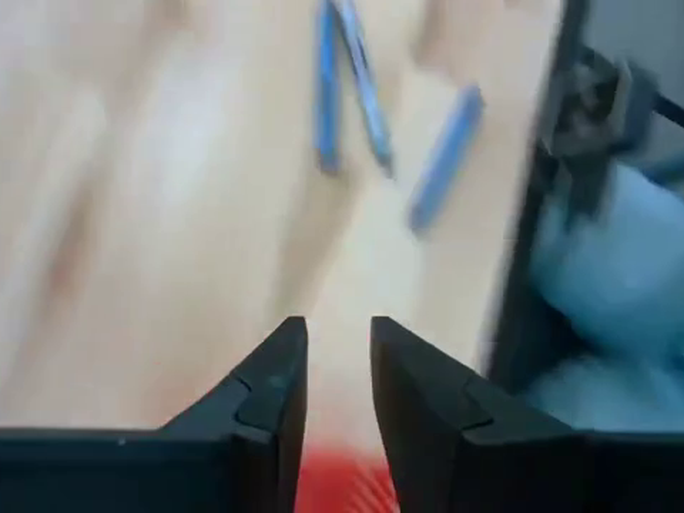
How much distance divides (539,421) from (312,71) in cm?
21.6

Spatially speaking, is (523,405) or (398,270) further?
(398,270)

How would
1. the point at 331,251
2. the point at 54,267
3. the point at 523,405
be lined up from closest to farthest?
the point at 523,405 < the point at 54,267 < the point at 331,251

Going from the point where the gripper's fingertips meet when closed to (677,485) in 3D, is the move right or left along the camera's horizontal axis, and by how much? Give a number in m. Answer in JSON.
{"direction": "right", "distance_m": 0.026}

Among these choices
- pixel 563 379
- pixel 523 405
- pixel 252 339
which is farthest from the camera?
pixel 563 379

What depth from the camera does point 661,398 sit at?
0.923ft

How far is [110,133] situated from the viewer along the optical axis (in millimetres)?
196

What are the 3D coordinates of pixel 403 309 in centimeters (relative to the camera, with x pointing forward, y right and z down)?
(25.1, 3.2, 2.9)

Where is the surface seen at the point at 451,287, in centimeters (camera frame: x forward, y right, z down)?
(26.4, 6.0, 1.7)

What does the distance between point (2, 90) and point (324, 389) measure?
0.643 ft

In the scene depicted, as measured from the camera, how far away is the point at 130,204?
0.198 metres

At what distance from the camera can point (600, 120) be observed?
262mm

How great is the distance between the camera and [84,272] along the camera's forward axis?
188 millimetres

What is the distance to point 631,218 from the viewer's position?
0.260 metres

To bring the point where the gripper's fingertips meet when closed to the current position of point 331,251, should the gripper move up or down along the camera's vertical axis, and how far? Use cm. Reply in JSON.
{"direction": "up", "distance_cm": 2.2}

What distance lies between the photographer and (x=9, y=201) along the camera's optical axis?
0.178m

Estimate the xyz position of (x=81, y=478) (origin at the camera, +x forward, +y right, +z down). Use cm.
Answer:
(3.3, -1.9, 1.7)

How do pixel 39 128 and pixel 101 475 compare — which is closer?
pixel 101 475

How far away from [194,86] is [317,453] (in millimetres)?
187

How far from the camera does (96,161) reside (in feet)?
0.633

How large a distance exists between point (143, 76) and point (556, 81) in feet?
0.820

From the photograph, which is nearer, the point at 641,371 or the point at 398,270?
the point at 398,270

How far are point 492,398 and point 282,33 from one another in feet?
0.721

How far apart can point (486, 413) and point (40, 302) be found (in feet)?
0.608

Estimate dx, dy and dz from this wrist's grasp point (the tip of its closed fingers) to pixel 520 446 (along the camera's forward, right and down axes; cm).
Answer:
(-6.0, 1.8, 0.0)

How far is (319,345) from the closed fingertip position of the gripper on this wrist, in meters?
0.123

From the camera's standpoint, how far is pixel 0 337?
0.173m
